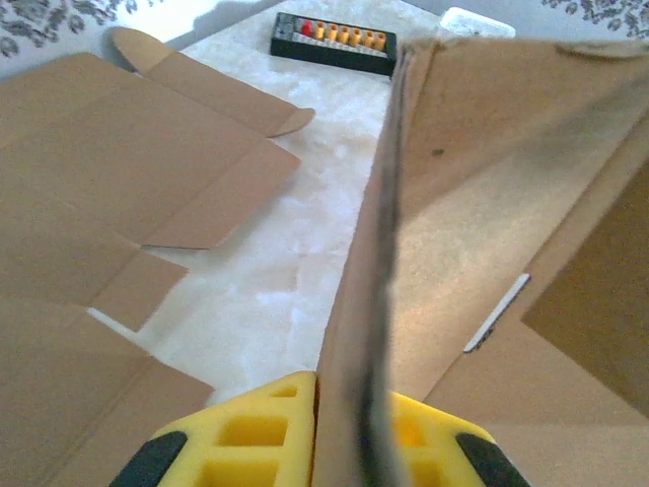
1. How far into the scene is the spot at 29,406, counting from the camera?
20.1 cm
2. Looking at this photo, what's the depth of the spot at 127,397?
21.1 cm
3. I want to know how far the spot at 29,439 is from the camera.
19.2 cm
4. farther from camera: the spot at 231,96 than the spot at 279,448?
yes
